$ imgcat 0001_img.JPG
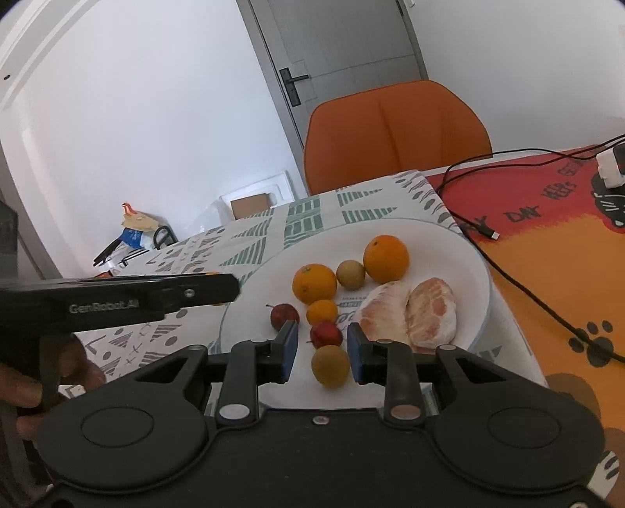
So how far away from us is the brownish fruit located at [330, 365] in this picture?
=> The depth is 175 millimetres.
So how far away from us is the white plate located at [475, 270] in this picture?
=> The depth is 184 millimetres.
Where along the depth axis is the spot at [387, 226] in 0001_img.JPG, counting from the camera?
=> Around 276 millimetres.
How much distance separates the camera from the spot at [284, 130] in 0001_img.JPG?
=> It's roughly 1550 millimetres from the lens.
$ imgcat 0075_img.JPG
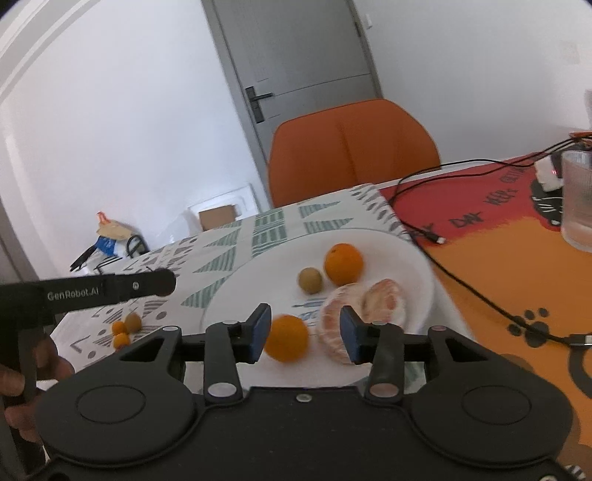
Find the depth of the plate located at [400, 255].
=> That's 246 millimetres.
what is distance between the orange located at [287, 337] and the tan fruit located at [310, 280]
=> About 82 millimetres, straight-line.
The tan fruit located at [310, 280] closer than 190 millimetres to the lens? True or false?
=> false
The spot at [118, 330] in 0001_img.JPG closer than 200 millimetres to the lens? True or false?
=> false
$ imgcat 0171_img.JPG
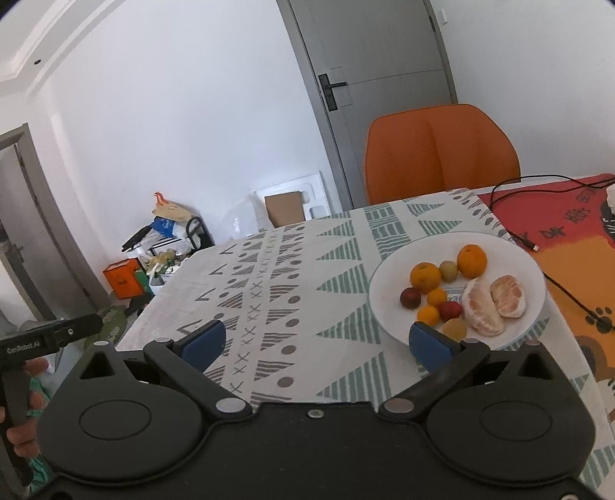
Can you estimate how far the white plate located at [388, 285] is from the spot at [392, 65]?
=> Close to 1589 millimetres.
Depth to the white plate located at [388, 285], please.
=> Close to 336 millimetres.
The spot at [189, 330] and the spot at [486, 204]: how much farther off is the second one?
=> By about 74 millimetres.
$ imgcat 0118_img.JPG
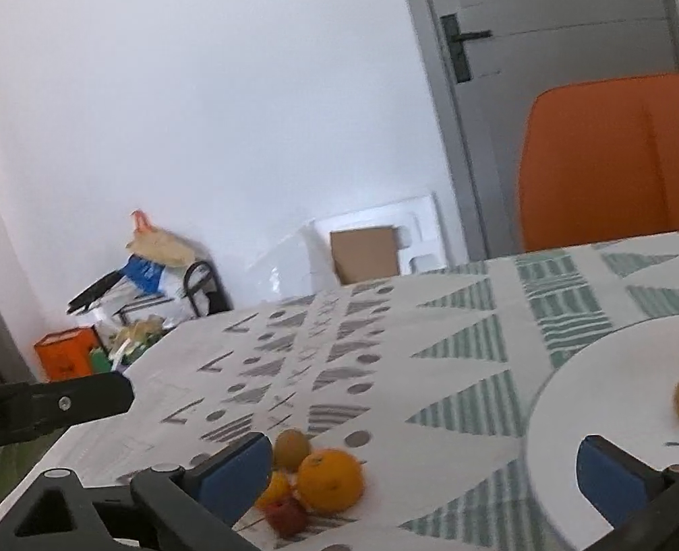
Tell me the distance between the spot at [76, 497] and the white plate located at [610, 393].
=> Approximately 266 millimetres.
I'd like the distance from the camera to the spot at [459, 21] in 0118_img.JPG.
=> 1461 millimetres or so.
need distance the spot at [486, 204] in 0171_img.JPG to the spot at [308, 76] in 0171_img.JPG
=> 1409 millimetres or so.
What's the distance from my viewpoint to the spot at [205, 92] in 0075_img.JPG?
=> Estimated at 1433 millimetres.
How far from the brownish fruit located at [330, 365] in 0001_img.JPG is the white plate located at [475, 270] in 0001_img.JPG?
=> 118 millimetres or so.
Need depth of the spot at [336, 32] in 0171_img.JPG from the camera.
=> I'd say 1299 millimetres.
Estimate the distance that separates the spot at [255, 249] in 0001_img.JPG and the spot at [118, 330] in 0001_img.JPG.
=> I get 246 millimetres.
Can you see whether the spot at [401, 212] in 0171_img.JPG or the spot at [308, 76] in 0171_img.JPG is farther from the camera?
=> The spot at [308, 76] in 0171_img.JPG.
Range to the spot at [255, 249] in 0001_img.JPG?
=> About 403 millimetres from the camera.
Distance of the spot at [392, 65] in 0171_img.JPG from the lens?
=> 1379 millimetres.
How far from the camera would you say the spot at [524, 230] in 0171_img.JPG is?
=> The camera is 380 millimetres from the spot at [524, 230] in 0171_img.JPG.
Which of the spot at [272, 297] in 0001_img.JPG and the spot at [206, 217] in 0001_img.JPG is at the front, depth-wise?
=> The spot at [272, 297] in 0001_img.JPG, it seems.
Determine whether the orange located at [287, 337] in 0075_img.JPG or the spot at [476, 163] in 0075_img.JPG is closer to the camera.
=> That's the orange located at [287, 337] in 0075_img.JPG.
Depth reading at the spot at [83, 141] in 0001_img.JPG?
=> Estimated at 1506 millimetres.
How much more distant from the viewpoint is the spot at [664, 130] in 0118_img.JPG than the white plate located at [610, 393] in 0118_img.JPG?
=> Estimated 392 millimetres.
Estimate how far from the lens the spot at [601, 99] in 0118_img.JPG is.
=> Close to 669 millimetres.
